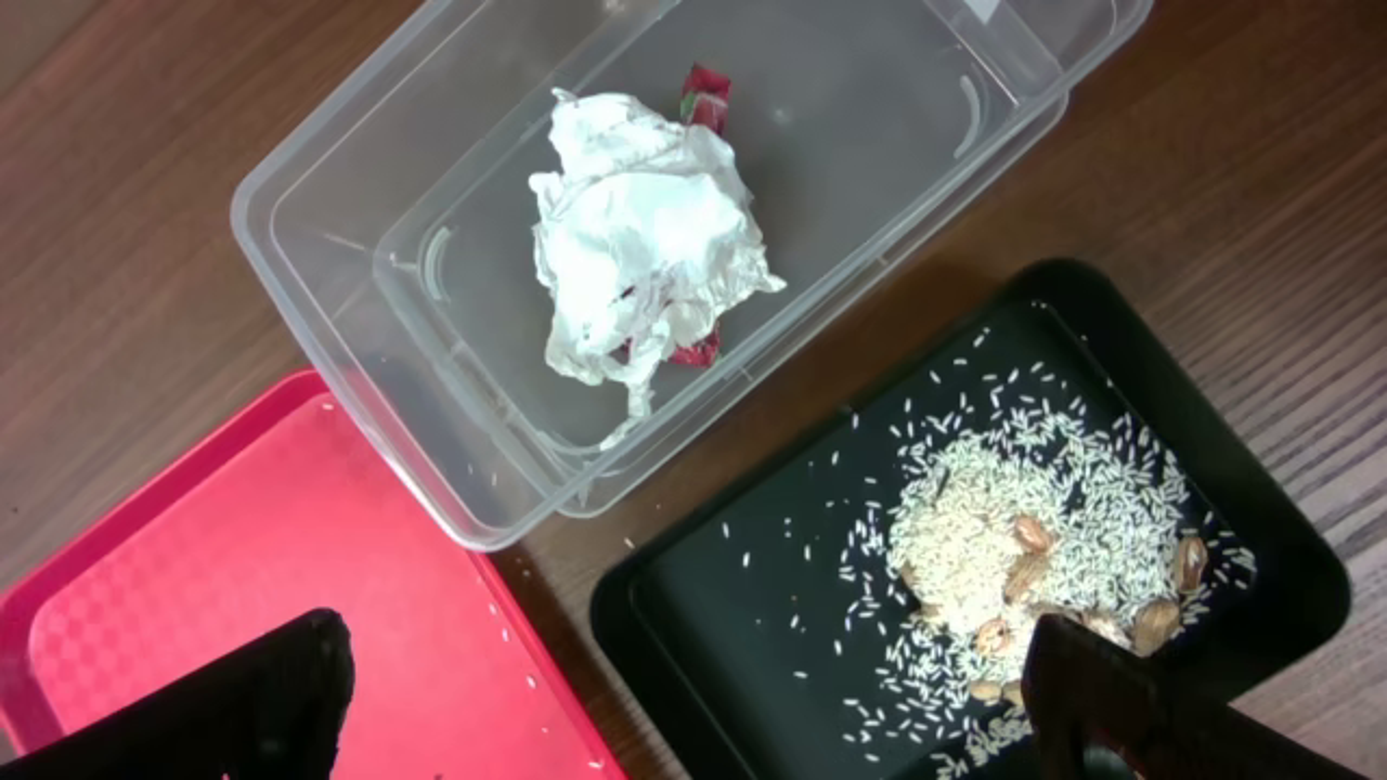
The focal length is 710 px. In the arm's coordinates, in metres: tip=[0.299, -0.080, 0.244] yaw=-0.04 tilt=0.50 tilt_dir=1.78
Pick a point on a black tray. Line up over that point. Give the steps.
Black tray: at (701, 642)
Where the gripper would land: (758, 486)
Error right in the picture: about -0.029 m
Error up in the picture: about -0.078 m
Picture right, in the arm's axes = (cos(yaw), sin(yaw)) = (cos(-0.04), sin(-0.04)) = (0.999, -0.040)
Picture up, in the arm's axes = (-sin(yaw), cos(yaw)) = (0.040, 0.999)
Move = error right * picture right + error up * picture up = -0.029 * (0.999, -0.040) + (-0.078) * (0.040, 0.999) = (-0.032, -0.077) m
Target = tip + move = (0.299, -0.080) + (-0.032, -0.077) = (0.267, -0.157) m
Distance to move = sqrt((-0.032)^2 + (-0.077)^2) = 0.083 m
Lined up to begin with (within 0.02 m)? 0.083 >= 0.02, so no
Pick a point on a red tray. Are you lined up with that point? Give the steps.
Red tray: at (276, 529)
Where the gripper would land: (758, 486)
Error right in the picture: about -0.266 m
Error up in the picture: about -0.031 m
Picture right, in the arm's axes = (cos(yaw), sin(yaw)) = (cos(-0.04), sin(-0.04)) = (0.999, -0.040)
Picture up, in the arm's axes = (-sin(yaw), cos(yaw)) = (0.040, 0.999)
Move = error right * picture right + error up * picture up = -0.266 * (0.999, -0.040) + (-0.031) * (0.040, 0.999) = (-0.267, -0.020) m
Target = tip + move = (0.299, -0.080) + (-0.267, -0.020) = (0.032, -0.100) m
Distance to move = sqrt((-0.267)^2 + (-0.020)^2) = 0.268 m
Lined up (within 0.02 m)? 0.268 >= 0.02, so no
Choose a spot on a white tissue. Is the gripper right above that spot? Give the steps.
White tissue: at (646, 230)
Where the gripper would land: (758, 486)
Error right in the picture: about -0.048 m
Error up in the picture: about 0.115 m
Picture right, in the arm's axes = (cos(yaw), sin(yaw)) = (cos(-0.04), sin(-0.04)) = (0.999, -0.040)
Picture up, in the arm's axes = (-sin(yaw), cos(yaw)) = (0.040, 0.999)
Move = error right * picture right + error up * picture up = -0.048 * (0.999, -0.040) + 0.115 * (0.040, 0.999) = (-0.043, 0.117) m
Target = tip + move = (0.299, -0.080) + (-0.043, 0.117) = (0.256, 0.037) m
Distance to move = sqrt((-0.043)^2 + 0.117^2) = 0.125 m
Lined up (within 0.02 m)? 0.125 >= 0.02, so no
